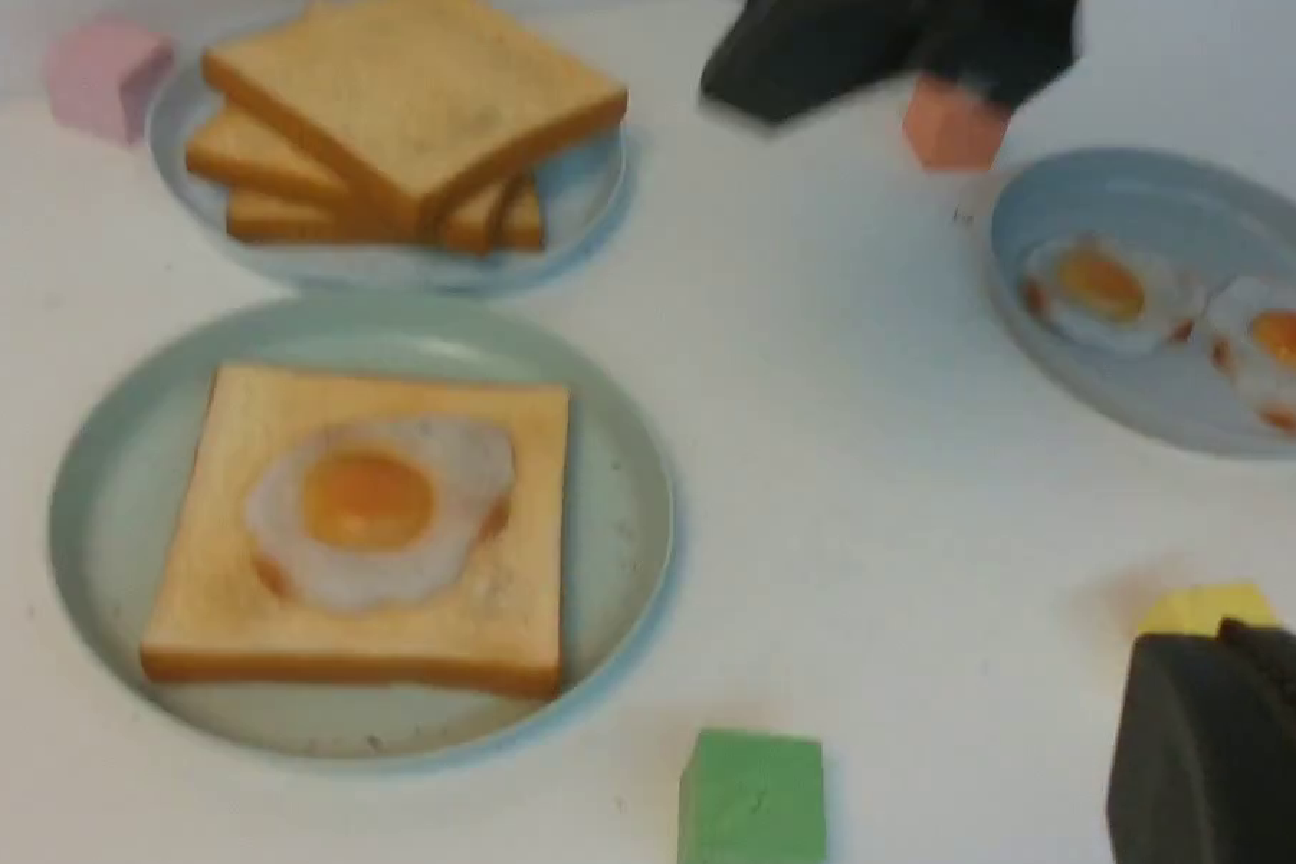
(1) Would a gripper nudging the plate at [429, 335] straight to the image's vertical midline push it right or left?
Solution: right
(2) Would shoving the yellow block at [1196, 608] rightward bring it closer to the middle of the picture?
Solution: no
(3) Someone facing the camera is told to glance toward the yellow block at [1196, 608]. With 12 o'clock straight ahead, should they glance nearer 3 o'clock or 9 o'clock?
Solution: 9 o'clock
